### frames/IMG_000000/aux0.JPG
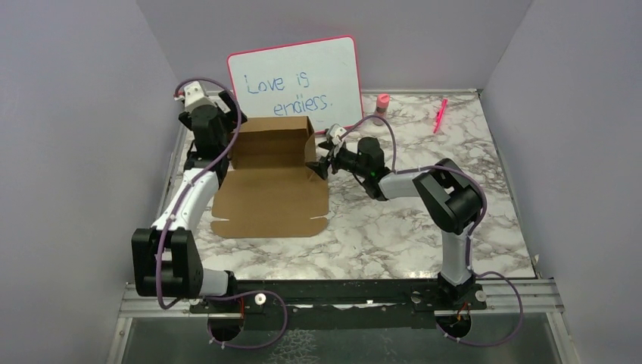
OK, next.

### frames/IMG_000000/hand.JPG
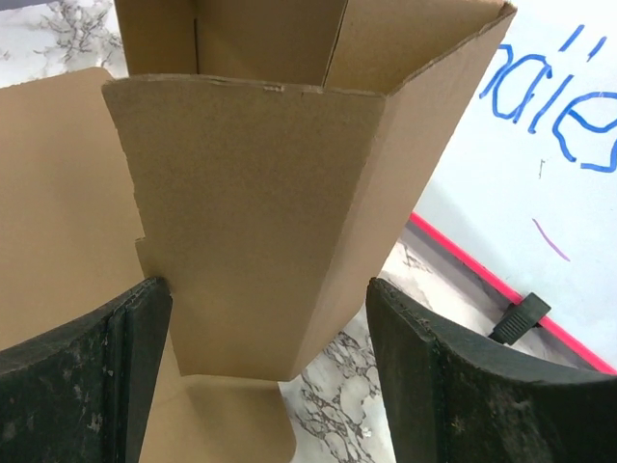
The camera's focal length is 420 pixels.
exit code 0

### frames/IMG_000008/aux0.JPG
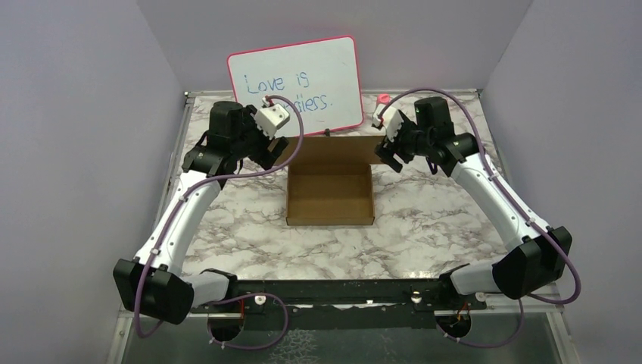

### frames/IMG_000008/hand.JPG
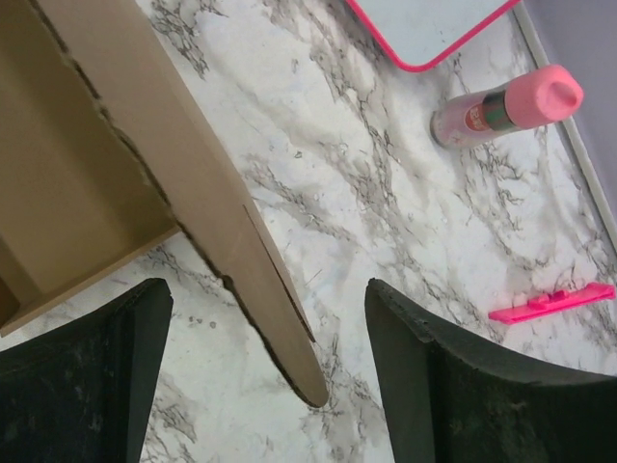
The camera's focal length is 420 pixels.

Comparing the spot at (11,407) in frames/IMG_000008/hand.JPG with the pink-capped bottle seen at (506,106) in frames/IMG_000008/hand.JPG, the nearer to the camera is the spot at (11,407) in frames/IMG_000008/hand.JPG.
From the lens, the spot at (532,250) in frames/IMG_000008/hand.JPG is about 478 mm away.
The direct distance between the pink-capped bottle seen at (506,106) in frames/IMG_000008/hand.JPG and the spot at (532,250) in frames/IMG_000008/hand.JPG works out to 206 mm.
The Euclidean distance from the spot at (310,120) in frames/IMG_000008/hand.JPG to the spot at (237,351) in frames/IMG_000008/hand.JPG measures 216 mm.
